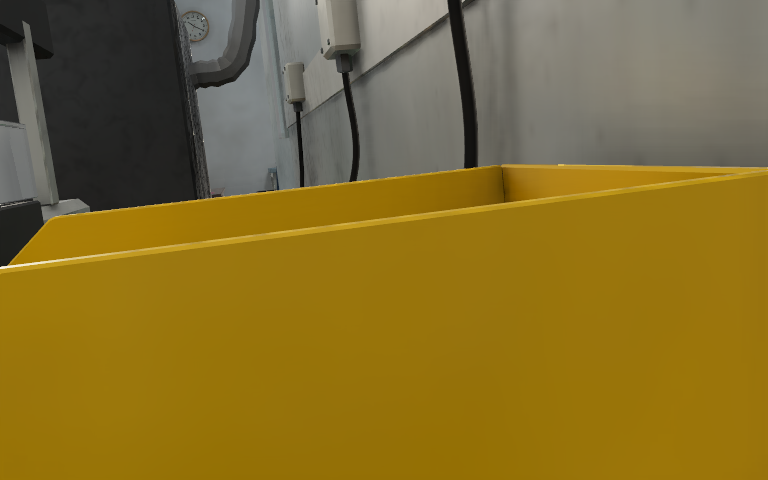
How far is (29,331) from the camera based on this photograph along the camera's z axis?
0.10 meters

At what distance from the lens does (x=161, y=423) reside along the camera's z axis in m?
0.11

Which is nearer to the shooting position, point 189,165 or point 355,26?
point 355,26

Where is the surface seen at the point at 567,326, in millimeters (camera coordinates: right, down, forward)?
(31, 15, 118)

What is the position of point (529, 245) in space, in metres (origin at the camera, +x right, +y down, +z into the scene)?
(0.024, 0.001, 0.115)

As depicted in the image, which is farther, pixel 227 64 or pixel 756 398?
pixel 227 64

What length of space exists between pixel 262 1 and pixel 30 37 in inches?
121.54

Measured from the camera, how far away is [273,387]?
0.358 ft

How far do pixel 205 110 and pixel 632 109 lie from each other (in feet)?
24.08

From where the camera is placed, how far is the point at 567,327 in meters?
0.12

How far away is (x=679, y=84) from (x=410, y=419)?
14.2 cm

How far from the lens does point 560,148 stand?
284mm

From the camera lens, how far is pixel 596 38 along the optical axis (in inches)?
9.65

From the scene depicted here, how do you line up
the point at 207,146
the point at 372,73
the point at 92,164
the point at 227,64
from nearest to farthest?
the point at 372,73
the point at 92,164
the point at 227,64
the point at 207,146

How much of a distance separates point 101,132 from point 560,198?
1185 millimetres

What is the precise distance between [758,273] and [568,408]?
0.04 m

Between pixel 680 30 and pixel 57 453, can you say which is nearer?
pixel 57 453

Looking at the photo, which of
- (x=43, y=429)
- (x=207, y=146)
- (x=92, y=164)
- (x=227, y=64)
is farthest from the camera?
(x=207, y=146)

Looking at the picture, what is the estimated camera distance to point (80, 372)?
0.339ft

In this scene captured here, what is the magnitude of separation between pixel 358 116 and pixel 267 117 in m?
6.79

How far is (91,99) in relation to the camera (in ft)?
3.82

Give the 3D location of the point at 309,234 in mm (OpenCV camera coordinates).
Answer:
(-12, -1, 108)

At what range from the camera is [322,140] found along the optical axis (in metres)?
1.09
